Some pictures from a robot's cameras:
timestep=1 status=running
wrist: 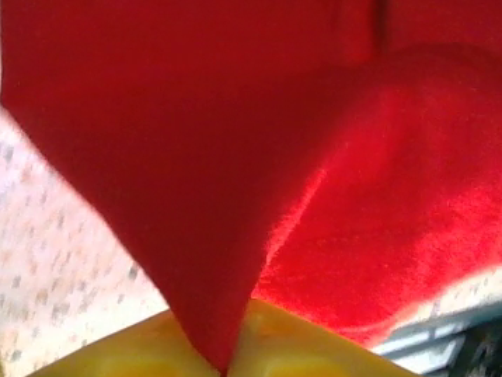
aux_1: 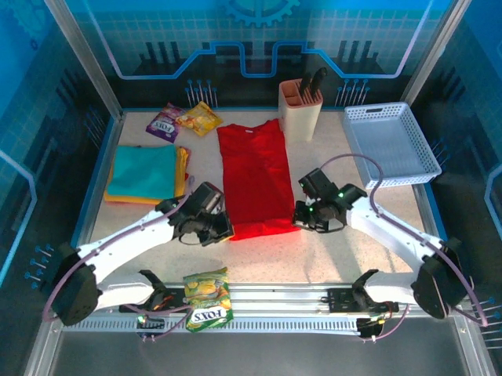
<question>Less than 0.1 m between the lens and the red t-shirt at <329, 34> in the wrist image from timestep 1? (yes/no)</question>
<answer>No</answer>
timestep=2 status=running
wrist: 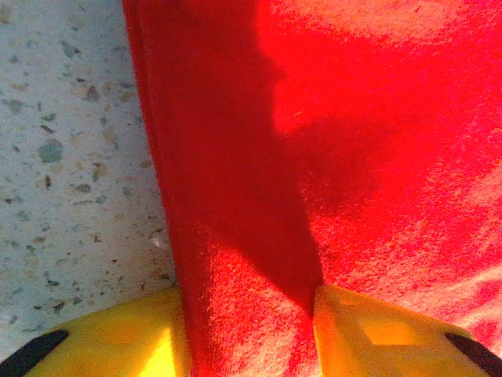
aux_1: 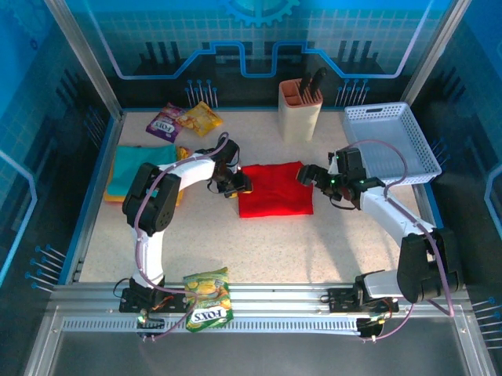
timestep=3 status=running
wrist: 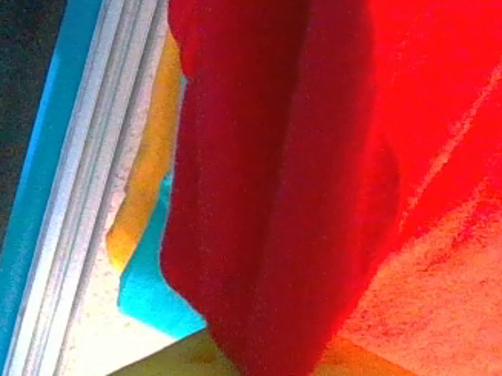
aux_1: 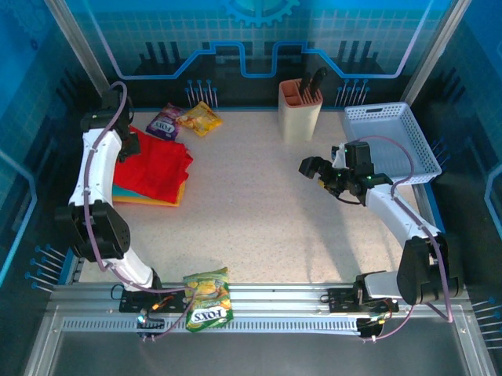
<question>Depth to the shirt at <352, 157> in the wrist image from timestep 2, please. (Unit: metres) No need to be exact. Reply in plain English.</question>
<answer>Its depth is about 0.08 m.</answer>
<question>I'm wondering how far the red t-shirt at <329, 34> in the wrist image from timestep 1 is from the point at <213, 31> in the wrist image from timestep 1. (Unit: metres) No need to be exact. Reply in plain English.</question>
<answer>I'd say 0.05 m.</answer>
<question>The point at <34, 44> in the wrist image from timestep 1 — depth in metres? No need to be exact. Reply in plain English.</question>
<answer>Approximately 0.13 m.</answer>
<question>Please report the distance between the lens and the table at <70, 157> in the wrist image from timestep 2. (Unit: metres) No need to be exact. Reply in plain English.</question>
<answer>Around 0.06 m.</answer>
